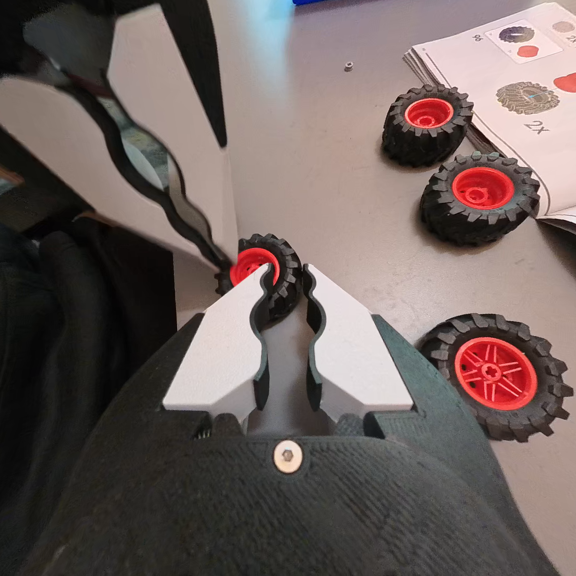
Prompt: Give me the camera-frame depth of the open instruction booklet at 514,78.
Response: about 189 mm

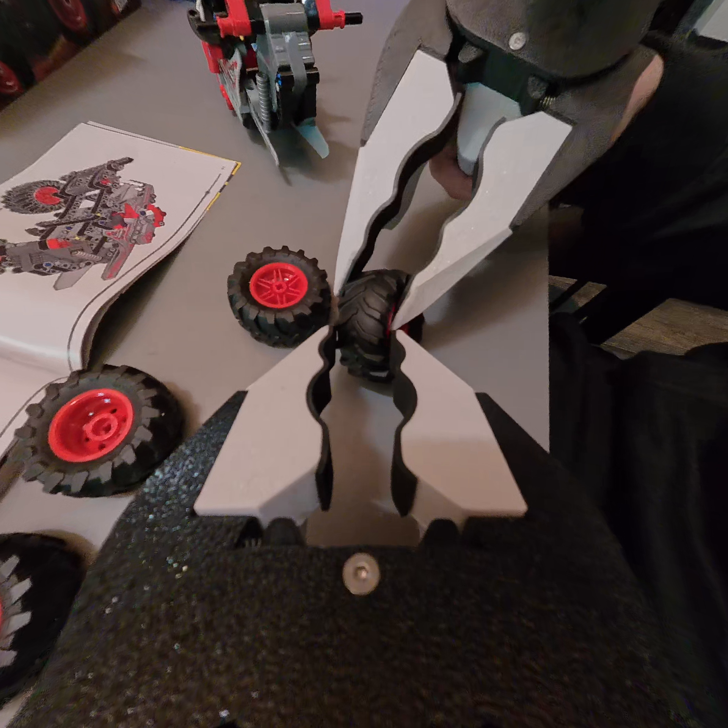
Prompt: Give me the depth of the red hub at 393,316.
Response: about 142 mm

